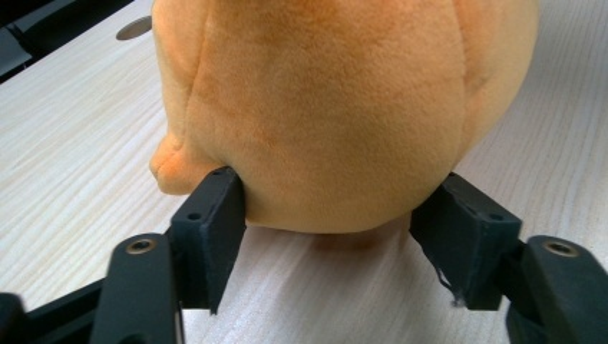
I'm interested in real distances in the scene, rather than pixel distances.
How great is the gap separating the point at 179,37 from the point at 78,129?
0.20 m

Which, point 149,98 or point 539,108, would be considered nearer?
point 539,108

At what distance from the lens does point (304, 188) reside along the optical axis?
8.2 centimetres

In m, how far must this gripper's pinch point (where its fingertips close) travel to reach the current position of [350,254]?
0.03

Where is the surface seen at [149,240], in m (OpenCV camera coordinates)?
(-0.032, 0.014, 0.064)

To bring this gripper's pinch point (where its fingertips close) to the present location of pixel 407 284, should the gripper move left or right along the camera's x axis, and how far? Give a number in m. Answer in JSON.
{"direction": "right", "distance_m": 0.027}

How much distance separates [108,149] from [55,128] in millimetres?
74

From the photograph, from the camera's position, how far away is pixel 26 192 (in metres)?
0.19

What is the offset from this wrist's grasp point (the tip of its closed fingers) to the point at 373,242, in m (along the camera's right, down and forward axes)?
(0.017, 0.020, 0.008)

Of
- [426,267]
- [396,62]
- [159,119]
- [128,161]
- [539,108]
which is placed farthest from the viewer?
[159,119]

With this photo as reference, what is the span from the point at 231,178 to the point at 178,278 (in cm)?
2.9

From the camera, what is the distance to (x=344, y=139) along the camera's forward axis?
0.07 metres

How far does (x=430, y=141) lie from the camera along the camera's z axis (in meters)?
0.07

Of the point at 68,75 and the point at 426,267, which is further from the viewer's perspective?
the point at 68,75

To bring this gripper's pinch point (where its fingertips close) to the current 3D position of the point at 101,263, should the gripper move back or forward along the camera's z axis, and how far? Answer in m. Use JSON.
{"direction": "forward", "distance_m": 0.032}

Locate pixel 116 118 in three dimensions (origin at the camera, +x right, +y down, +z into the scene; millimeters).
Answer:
(-135, -39, 223)

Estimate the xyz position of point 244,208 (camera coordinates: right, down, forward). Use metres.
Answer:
(-0.018, 0.011, 0.095)

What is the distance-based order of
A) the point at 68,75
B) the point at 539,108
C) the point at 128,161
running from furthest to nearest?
the point at 68,75
the point at 128,161
the point at 539,108

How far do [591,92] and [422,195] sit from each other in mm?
125

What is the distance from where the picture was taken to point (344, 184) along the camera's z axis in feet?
0.25

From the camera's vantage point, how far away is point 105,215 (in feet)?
0.54

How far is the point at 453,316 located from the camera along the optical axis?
99 millimetres

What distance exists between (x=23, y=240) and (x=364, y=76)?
0.666 feet

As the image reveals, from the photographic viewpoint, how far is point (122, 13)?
370 mm

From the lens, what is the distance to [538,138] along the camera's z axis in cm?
13.3

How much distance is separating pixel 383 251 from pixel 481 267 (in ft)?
0.17

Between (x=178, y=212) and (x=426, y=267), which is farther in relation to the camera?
(x=426, y=267)
